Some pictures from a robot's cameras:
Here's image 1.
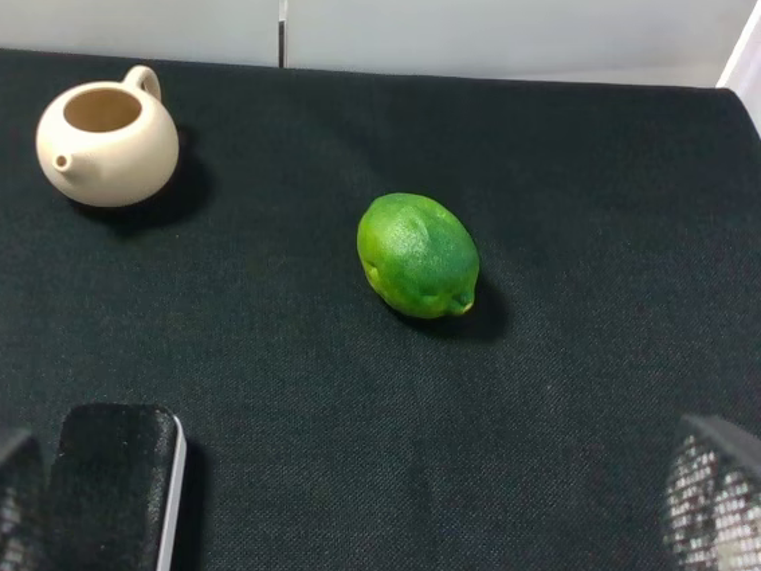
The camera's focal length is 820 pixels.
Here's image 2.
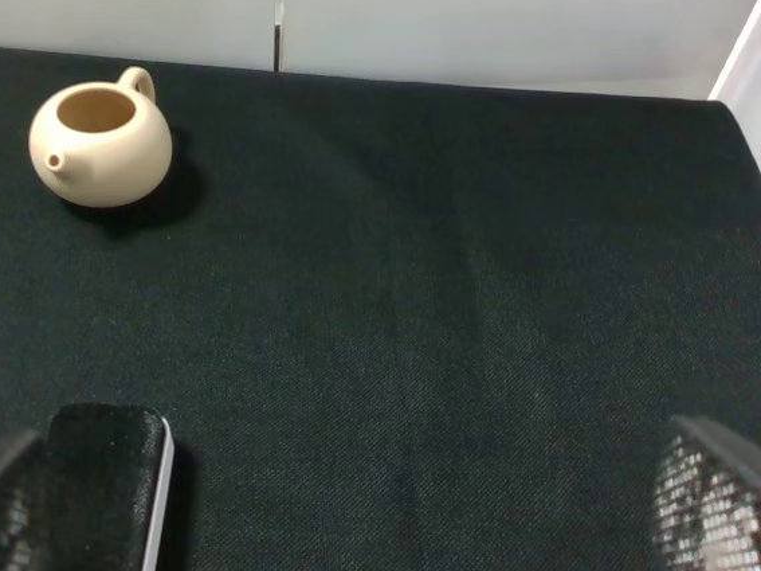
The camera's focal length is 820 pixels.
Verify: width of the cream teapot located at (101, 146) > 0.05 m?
yes

